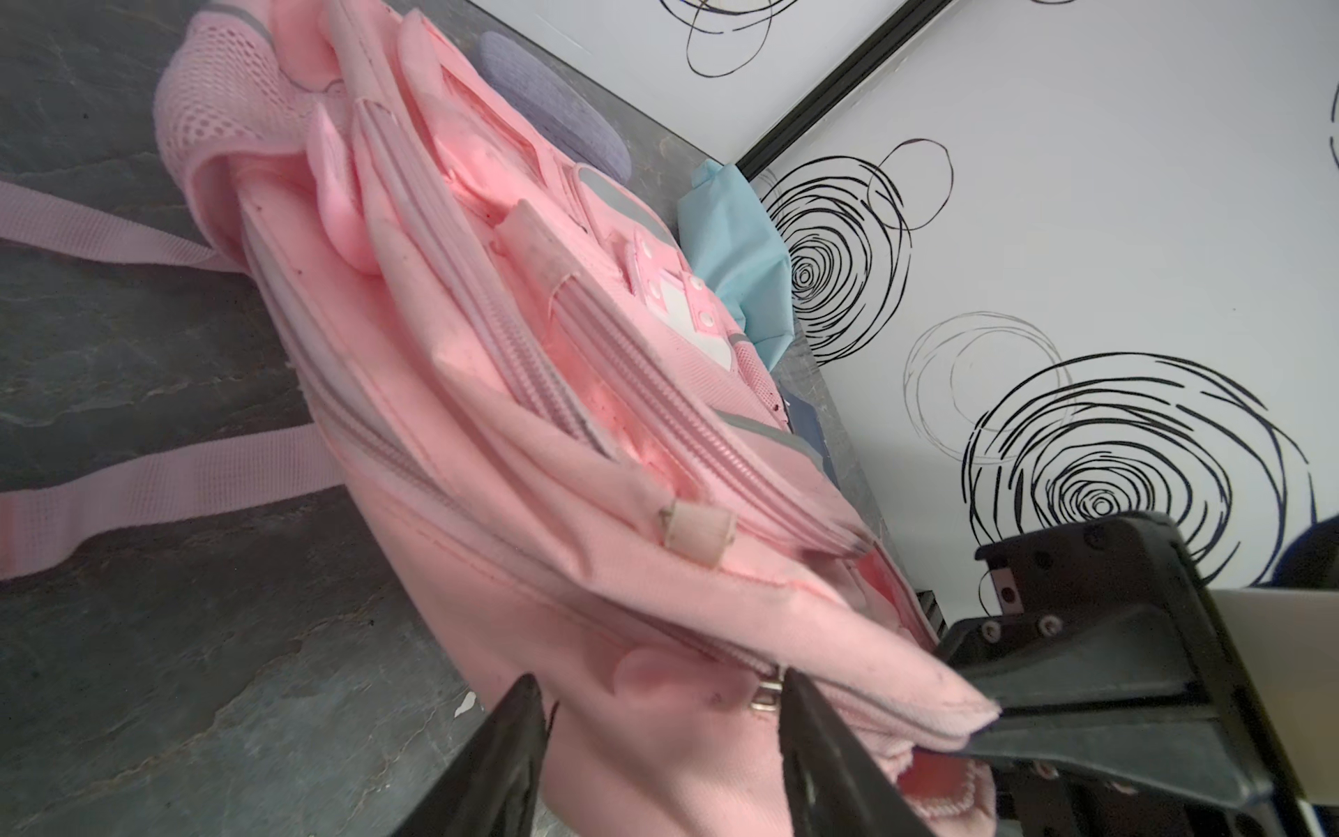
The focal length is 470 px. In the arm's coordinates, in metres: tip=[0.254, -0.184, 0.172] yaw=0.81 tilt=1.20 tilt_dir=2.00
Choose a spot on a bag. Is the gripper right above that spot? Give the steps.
Bag: at (644, 437)
Going straight down, the gripper lands at: (379, 730)
Gap right in the image ≈ -0.001 m
Gap up in the image ≈ 0.060 m
Image right, in the arm's axes = (cos(yaw), sin(yaw)) = (cos(0.81), sin(0.81)) = (0.689, 0.724)
Image up, in the arm's axes = (-sin(yaw), cos(yaw)) = (-0.724, 0.689)
Move = gap right × image right + gap up × image up = -0.001 × (0.689, 0.724) + 0.060 × (-0.724, 0.689) = (-0.044, 0.041) m
New position = tip + move = (0.254, -0.184) + (-0.044, 0.041) = (0.210, -0.143) m
Length of the move = √((-0.044)² + 0.041²) = 0.060 m
Lined up (within 0.02 m)? 0.060 ≥ 0.02, so no
